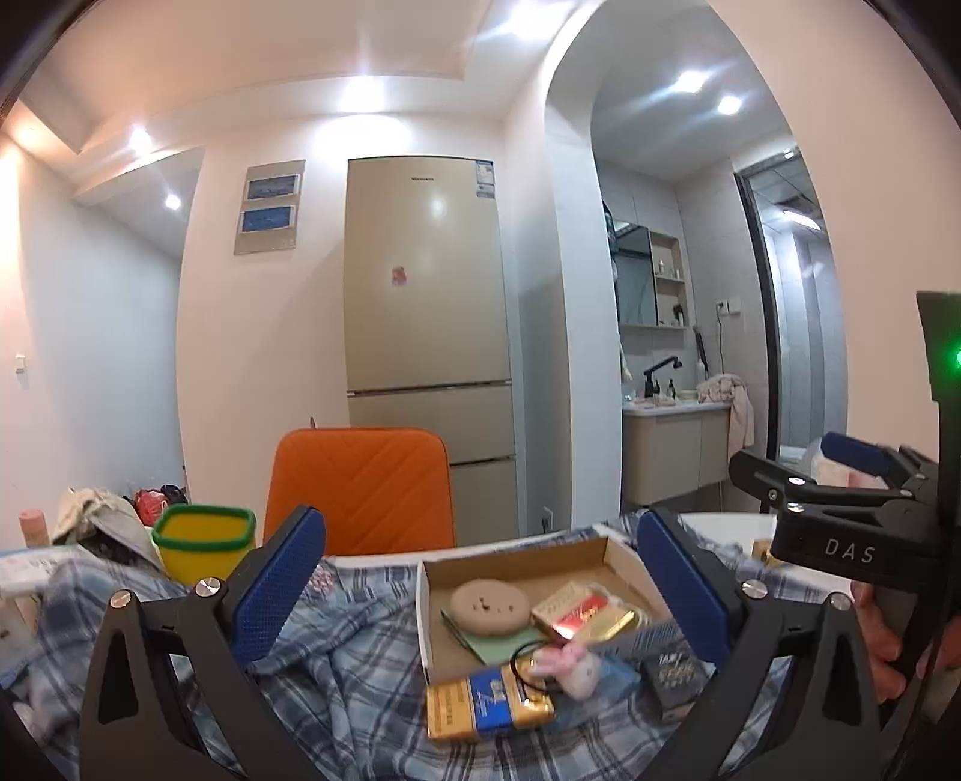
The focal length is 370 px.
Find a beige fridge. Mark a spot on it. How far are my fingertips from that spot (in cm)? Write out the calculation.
Where the fingertips would meet: pixel (477, 497), depth ≈ 13.1 cm
Beige fridge: pixel (425, 313), depth ≈ 111.1 cm
Ahead = object depth - fingertip depth = 111.1 - 13.1 = 98.0 cm
Right of the fingertips ≈ -16.3 cm
Down from the fingertips ≈ -30.5 cm
Total distance = √(ahead² + right² + down²) = √(98.0² + (-16.3)² + (-30.5)²) = 103.9 cm
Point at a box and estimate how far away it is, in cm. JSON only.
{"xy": [605, 562], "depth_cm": 42.6}
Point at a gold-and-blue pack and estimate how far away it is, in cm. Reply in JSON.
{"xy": [485, 703], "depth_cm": 19.0}
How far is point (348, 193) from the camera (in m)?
1.02
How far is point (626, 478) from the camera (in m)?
1.53
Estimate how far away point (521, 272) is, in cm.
167.1
